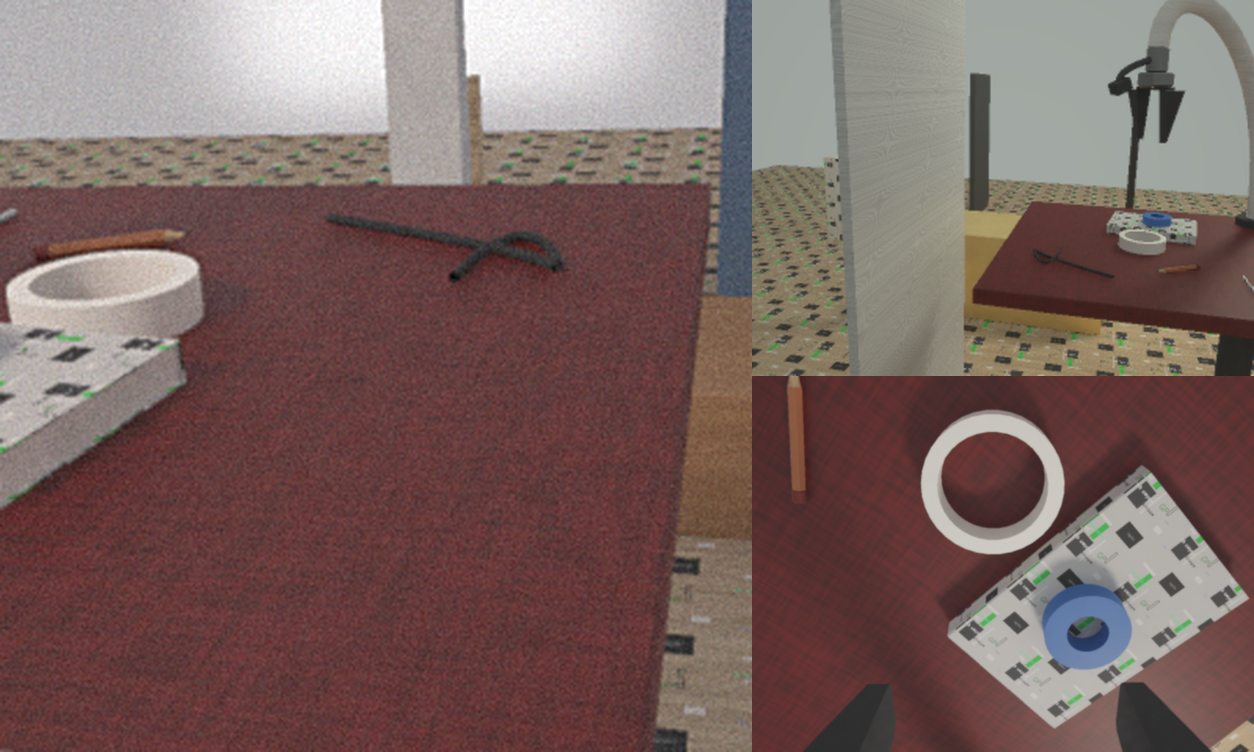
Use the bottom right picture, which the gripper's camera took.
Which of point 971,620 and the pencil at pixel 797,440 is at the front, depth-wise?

The pencil at pixel 797,440

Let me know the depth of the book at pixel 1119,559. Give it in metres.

0.336m

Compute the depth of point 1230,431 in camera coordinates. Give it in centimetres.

31.8cm

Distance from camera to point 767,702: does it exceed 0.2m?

Yes

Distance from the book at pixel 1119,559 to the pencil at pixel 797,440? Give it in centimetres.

24.3cm

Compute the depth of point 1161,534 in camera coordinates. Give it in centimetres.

32.8cm

